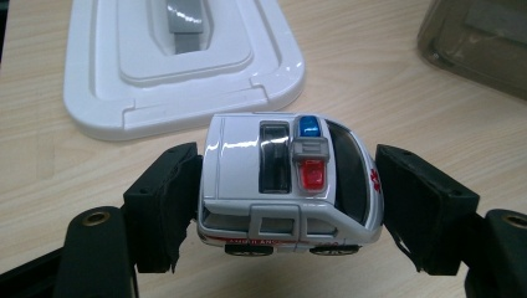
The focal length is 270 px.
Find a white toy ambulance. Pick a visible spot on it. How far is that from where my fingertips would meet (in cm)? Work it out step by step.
Where the fingertips would meet: at (287, 164), depth ≈ 11.2 cm
White toy ambulance: at (291, 195), depth ≈ 7.4 cm
Ahead = object depth - fingertip depth = 7.4 - 11.2 = -3.8 cm
Right of the fingertips ≈ -0.3 cm
Down from the fingertips ≈ 0.6 cm
Straight-line distance = √(ahead² + right² + down²) = √((-3.8)² + (-0.3)² + 0.6²) = 3.9 cm
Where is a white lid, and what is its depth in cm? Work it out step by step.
Pixel: (143, 91)
Edges: (66, 70), (303, 70)
Apparent size = 303 - 66 = 237 px
True size ≈ 16.8 cm
Depth = focal length · true size / apparent size = 270 · 16.8 / 237 = 19.1 cm
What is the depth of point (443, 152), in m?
0.178
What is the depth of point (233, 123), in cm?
8.7
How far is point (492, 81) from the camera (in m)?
0.213
